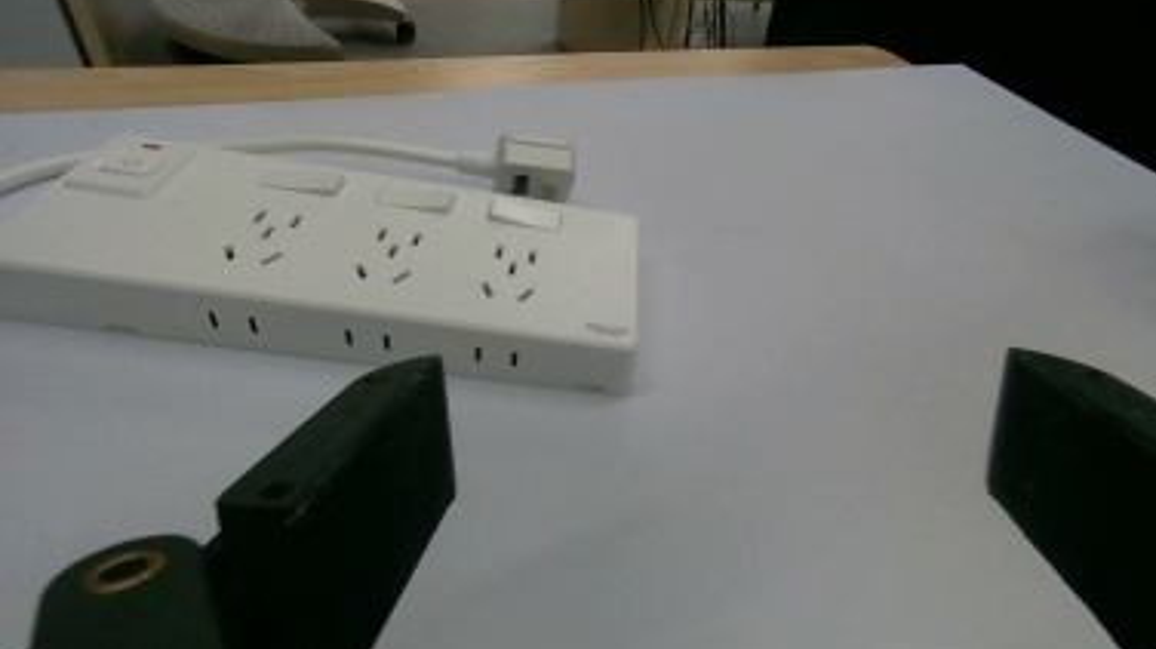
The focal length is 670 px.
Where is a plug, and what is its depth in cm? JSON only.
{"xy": [536, 158], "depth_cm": 30.0}
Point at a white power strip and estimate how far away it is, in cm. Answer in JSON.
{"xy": [192, 244], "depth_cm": 22.9}
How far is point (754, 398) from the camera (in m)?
0.26
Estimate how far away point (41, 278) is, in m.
0.21
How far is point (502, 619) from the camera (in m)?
0.18
